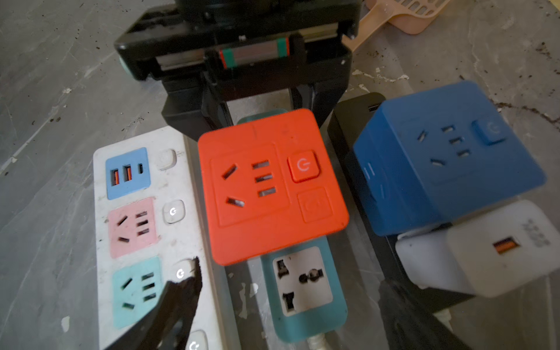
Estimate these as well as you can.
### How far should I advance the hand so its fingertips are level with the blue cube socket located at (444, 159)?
2.0 centimetres

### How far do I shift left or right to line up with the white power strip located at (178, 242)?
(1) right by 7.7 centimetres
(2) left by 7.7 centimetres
2

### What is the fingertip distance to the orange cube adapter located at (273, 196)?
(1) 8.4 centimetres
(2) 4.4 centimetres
2

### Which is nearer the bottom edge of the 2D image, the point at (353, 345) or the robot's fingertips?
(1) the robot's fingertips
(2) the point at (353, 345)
2

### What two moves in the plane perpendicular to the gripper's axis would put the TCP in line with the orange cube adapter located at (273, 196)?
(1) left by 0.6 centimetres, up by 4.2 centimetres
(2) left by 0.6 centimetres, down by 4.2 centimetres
1

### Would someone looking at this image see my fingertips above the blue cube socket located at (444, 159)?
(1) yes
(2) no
2

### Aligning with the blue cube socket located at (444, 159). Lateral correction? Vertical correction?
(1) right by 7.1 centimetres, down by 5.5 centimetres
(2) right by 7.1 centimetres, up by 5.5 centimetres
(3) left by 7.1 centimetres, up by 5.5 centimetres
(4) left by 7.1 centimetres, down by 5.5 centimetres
2

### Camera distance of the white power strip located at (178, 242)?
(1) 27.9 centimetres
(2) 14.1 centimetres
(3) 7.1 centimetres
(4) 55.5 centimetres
2

